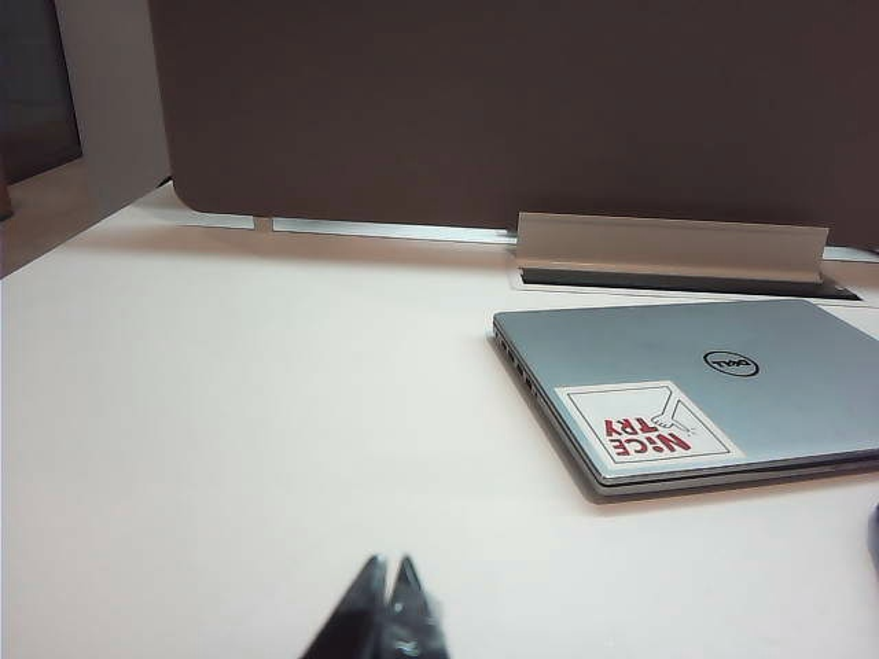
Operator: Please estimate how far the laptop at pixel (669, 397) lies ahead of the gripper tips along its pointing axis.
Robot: 0.300 m
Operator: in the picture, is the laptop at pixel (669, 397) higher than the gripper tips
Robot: yes
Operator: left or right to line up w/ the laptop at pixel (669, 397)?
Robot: right
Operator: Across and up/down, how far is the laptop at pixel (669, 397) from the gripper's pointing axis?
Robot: 0.161 m to the right, then 0.176 m down
